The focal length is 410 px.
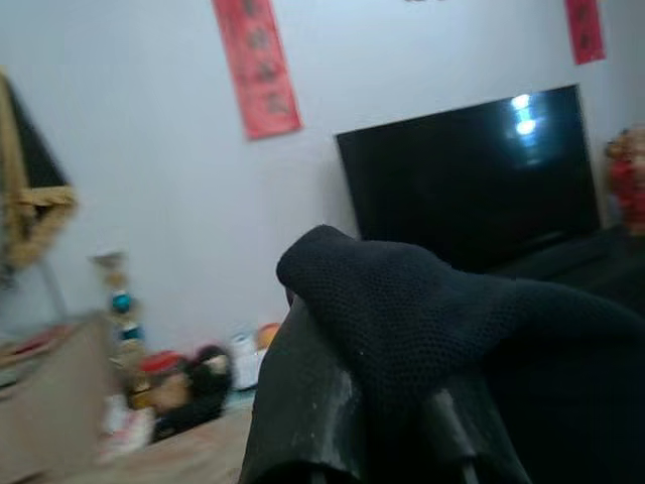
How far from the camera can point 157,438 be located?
889mm

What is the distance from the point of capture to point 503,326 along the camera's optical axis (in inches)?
2.58

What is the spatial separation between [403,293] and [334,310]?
0.011 m

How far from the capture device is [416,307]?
6.4 cm

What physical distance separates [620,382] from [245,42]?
4.246ft

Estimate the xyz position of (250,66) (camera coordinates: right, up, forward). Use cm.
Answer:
(-22.0, 51.9, 119.2)

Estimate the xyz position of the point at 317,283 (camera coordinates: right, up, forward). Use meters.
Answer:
(-0.001, -0.007, 0.070)

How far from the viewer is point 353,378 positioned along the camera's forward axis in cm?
5.9

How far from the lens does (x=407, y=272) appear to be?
6.7 centimetres

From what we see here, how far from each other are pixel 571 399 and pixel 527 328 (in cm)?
1.7

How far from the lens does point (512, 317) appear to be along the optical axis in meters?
0.067

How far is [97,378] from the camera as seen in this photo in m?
0.891

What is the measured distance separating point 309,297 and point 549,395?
48 millimetres

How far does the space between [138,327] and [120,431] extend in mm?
309

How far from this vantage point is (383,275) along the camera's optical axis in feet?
0.218

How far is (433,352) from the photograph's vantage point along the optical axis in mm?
59

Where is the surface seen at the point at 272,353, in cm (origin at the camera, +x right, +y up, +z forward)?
(-0.9, -1.9, 7.1)
